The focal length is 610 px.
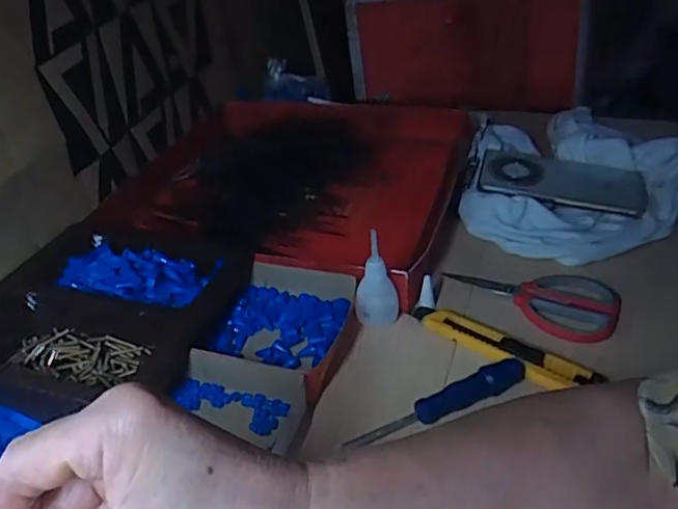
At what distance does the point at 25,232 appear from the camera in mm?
555

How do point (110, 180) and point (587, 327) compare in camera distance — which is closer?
point (587, 327)

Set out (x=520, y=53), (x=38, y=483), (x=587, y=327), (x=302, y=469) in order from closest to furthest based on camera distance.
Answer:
(x=38, y=483), (x=302, y=469), (x=587, y=327), (x=520, y=53)

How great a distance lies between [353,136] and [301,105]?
114mm

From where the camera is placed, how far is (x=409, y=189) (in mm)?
674

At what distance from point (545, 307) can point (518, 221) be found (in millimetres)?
111

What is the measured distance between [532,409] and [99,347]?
348 millimetres

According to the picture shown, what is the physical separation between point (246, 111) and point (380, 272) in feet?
1.397

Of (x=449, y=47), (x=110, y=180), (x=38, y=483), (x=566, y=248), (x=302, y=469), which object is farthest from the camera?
(x=449, y=47)

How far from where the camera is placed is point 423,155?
0.743 metres

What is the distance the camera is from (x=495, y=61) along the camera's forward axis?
1.172 m

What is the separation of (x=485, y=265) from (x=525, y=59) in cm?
72.3

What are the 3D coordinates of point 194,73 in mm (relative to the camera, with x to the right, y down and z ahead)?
(-183, -230, 779)

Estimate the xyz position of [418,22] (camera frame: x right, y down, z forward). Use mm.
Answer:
(120, -349, 924)

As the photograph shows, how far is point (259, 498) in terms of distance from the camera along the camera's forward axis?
9.17 inches

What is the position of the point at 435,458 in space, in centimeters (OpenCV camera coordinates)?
(4.4, 9.4, 28.3)

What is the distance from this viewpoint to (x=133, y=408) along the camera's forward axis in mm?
227

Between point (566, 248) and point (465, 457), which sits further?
point (566, 248)

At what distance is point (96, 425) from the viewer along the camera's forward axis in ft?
0.739

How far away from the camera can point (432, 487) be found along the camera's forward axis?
0.272 m

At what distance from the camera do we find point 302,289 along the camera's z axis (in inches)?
21.69

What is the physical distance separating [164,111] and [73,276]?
0.865ft

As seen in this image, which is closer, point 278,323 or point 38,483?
point 38,483
